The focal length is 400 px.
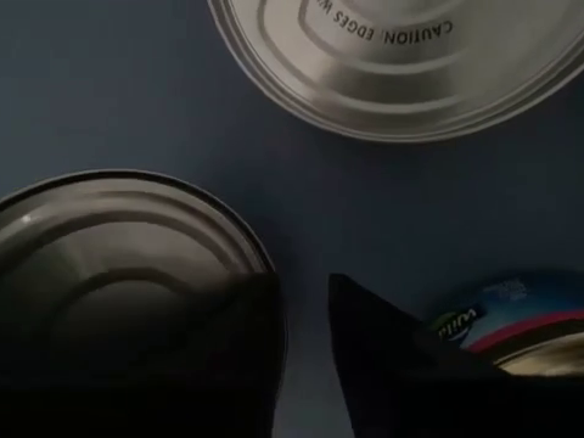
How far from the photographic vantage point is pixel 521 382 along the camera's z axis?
0.037 metres

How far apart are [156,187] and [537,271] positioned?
11.2 cm

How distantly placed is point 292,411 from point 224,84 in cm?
11.7

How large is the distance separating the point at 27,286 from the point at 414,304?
0.380ft

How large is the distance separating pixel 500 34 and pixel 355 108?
32 mm

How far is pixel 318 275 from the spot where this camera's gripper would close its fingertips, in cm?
2.2

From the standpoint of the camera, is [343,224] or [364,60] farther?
[343,224]

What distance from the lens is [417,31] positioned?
8.6cm

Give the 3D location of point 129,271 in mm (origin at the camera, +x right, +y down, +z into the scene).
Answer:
(-48, 16, 112)

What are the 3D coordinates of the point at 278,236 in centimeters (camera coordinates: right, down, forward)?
(-0.5, 0.6, 13.1)

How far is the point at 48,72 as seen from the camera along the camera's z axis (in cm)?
13.6

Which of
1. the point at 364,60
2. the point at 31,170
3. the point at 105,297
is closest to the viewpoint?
the point at 364,60

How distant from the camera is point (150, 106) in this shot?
13.1 cm

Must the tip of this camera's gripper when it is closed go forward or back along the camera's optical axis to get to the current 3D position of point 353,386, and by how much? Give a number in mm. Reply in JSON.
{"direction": "back", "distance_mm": 29}

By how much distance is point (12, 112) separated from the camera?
0.464 feet

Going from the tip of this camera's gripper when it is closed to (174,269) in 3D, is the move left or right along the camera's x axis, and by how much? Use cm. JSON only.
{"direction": "left", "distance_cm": 3.8}

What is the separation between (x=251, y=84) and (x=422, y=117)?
58 millimetres

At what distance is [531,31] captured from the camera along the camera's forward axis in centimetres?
8.2

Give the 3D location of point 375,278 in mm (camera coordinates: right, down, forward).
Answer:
(26, 19, 127)

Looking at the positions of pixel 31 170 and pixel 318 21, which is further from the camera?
pixel 31 170

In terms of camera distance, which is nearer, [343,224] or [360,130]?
[360,130]

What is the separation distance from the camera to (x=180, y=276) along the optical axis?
0.113 m

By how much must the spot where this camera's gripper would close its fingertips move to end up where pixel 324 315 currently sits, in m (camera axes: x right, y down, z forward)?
(0.007, 0.013, 0.023)

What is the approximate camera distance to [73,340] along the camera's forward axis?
0.111 m

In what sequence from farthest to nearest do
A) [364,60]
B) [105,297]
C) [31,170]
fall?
[31,170], [105,297], [364,60]

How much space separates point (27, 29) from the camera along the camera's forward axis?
0.439ft
